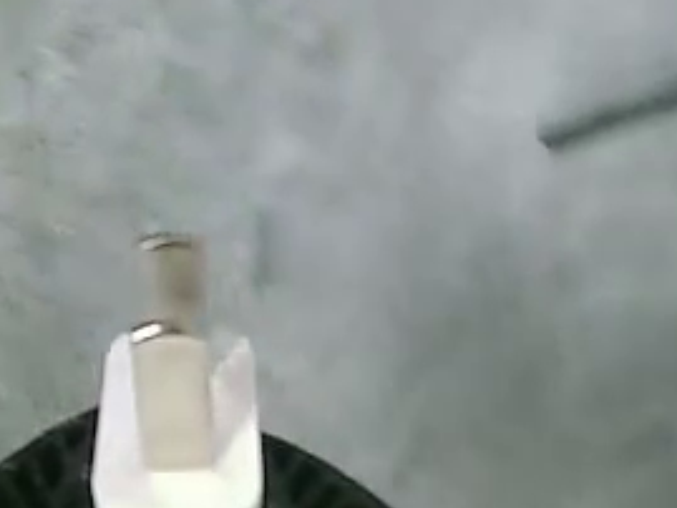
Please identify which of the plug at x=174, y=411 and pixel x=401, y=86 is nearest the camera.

Measured from the camera, the closer of the plug at x=174, y=411 and pixel x=401, y=86 is the plug at x=174, y=411.

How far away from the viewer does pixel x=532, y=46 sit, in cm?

Pixel x=532, y=46 appears at a camera distance of 20.5 centimetres.

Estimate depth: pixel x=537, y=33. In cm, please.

From where the picture was taken, pixel x=537, y=33 is about 20.4 centimetres away.

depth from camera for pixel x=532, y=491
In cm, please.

From where the picture was taken, pixel x=532, y=491 is about 24.8 centimetres away.

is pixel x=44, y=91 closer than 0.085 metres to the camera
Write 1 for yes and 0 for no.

0

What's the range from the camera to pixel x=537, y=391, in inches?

Relative to the camera, pixel x=537, y=391 sits at a depth of 9.3 inches.

